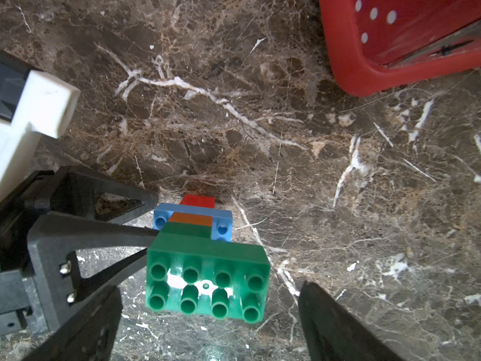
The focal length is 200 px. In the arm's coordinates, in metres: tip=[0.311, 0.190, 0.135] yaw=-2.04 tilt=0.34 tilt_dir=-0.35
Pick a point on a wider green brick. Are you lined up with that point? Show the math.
Wider green brick: at (205, 276)
Spot straight below the gripper: (213, 282)
Offset right in the image ≈ -0.005 m
Offset up in the image ≈ 0.003 m
Image right, in the arm's axes = (cos(yaw), sin(yaw)) = (cos(-2.04), sin(-2.04)) = (-0.452, -0.892)
Image up, in the arm's axes = (-sin(yaw), cos(yaw)) = (0.892, -0.452)
Move = offset right × image right + offset up × image up = -0.005 × (-0.452, -0.892) + 0.003 × (0.892, -0.452) = (0.005, 0.003) m
Target = tip + move = (0.311, 0.190) + (0.005, 0.003) = (0.316, 0.193) m
Length of the move = √(0.005² + 0.003²) = 0.006 m
Lined up (within 0.02 m)? 0.006 < 0.02, so yes
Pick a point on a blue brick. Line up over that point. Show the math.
Blue brick: at (221, 216)
Spot straight below the gripper: (213, 282)
Offset right in the image ≈ 0.004 m
Offset up in the image ≈ 0.014 m
Image right, in the arm's axes = (cos(yaw), sin(yaw)) = (cos(-2.04), sin(-2.04)) = (-0.452, -0.892)
Image up, in the arm's axes = (-sin(yaw), cos(yaw)) = (0.892, -0.452)
Move = offset right × image right + offset up × image up = 0.004 × (-0.452, -0.892) + 0.014 × (0.892, -0.452) = (0.011, -0.010) m
Target = tip + move = (0.311, 0.190) + (0.011, -0.010) = (0.322, 0.180) m
Length of the move = √(0.011² + (-0.010)²) = 0.015 m
Lined up to begin with (within 0.02 m)? 0.015 < 0.02, so yes
